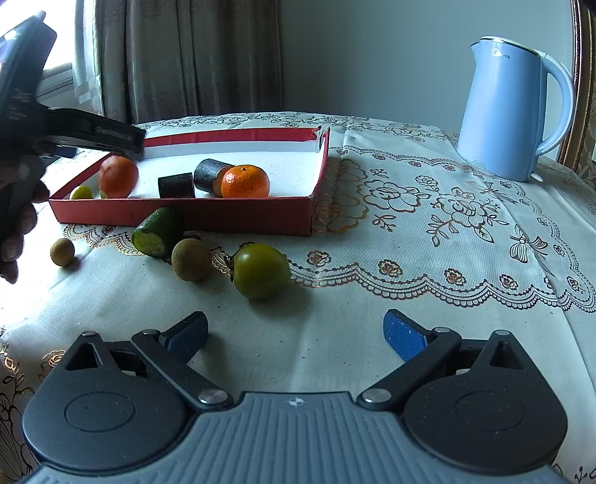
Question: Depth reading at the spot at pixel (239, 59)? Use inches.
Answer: 38.7 inches

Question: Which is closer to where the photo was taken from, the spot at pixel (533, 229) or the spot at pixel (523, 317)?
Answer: the spot at pixel (523, 317)

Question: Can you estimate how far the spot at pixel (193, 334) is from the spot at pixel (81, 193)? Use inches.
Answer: 9.8 inches

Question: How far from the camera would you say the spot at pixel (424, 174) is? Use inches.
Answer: 12.7 inches

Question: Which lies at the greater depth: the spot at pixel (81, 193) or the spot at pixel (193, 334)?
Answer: the spot at pixel (81, 193)

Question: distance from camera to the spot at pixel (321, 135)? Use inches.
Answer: 13.4 inches

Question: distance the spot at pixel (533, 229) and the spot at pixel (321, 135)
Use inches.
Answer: 11.4 inches

